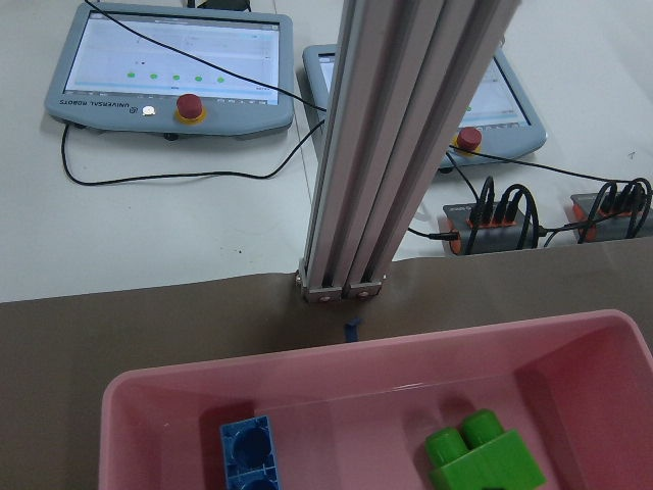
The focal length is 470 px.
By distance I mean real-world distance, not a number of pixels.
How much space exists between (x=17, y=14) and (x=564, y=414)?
2.779 ft

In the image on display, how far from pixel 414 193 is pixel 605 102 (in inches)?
24.40

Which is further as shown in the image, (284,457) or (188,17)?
(188,17)

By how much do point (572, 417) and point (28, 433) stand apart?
1.311 feet

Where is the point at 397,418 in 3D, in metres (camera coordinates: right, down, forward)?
(0.053, 0.129, 0.360)

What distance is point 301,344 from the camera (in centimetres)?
38.0

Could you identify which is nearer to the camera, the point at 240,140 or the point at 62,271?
the point at 62,271

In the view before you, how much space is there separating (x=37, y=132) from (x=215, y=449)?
47.7cm

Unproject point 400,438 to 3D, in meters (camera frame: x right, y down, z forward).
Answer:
(0.055, 0.142, 0.353)

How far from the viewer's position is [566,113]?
0.71 m

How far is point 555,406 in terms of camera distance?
37.8cm

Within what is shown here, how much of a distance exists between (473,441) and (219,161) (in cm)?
43.0

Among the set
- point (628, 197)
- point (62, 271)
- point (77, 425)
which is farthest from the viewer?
point (628, 197)

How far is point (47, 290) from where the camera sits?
0.49 meters

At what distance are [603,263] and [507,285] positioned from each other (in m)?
0.11

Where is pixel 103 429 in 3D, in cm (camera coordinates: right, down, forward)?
(-12.0, 9.8, 25.5)

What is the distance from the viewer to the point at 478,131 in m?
0.60

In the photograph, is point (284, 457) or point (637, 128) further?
point (637, 128)

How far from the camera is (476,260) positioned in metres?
0.44

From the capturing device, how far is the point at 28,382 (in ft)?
1.13

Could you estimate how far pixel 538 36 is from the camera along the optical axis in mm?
795

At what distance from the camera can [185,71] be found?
2.021 feet

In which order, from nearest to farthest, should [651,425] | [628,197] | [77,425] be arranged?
[651,425] → [77,425] → [628,197]
